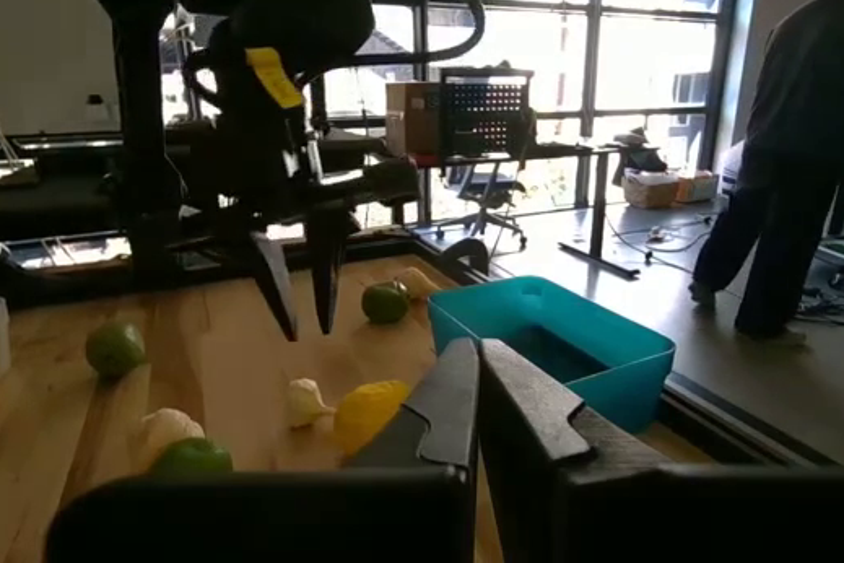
Prompt: Under 200 millimetres from my fingertips to the smaller garlic at 306,407? (Y/N)
Response: N

Prompt: Looking at this photo, what's the depth of the blue bin at 625,378? Reply in plain English.
Response: Roughly 354 millimetres.

Prompt: Looking at this frame, should the TCP go left to align with the blue bin at 625,378? (Y/N)
Response: N

Prompt: For the gripper to line up with the blue bin at 625,378, what vertical move in the tool frame is needed? Reply in plain English.
Response: Offset is 136 millimetres down.

